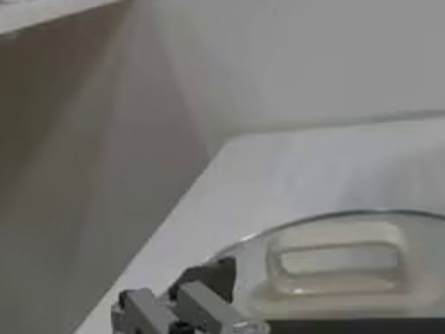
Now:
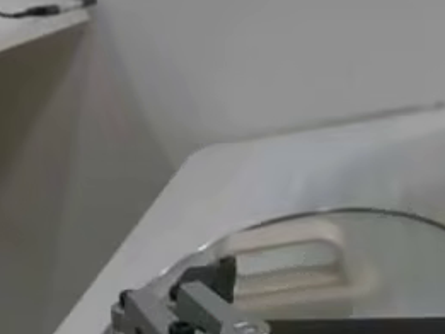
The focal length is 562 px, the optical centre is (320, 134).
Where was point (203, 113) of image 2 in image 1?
[243, 101]
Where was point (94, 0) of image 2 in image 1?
out of view
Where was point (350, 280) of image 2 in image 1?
[409, 286]
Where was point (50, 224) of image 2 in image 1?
[78, 203]
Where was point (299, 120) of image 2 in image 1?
[341, 114]
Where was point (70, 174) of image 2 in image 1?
[103, 154]
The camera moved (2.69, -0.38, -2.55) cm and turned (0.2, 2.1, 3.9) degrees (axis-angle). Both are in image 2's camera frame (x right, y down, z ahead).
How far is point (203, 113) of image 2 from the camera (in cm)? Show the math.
Same point in image 1: (243, 101)
Lens distortion: small
Without the rotation = (243, 101) rotated by (-0.2, -2.1, -3.9) degrees = (220, 109)
Parallax in x = 220 - 203 = 17 px
Pixels from centre = 220 - 320 = -100 px
Depth = (focal length × move right - pixels from centre × move ahead) / parallax = (562 × 2.69 - (-100) × (-2.55)) / 17 = (1511.78 - 255) / 17 = 1256.78 / 17 = 73.9 cm
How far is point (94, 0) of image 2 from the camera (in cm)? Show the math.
Same point in image 1: out of view, so can't triangulate
Depth by eye ≈ 70.8 cm
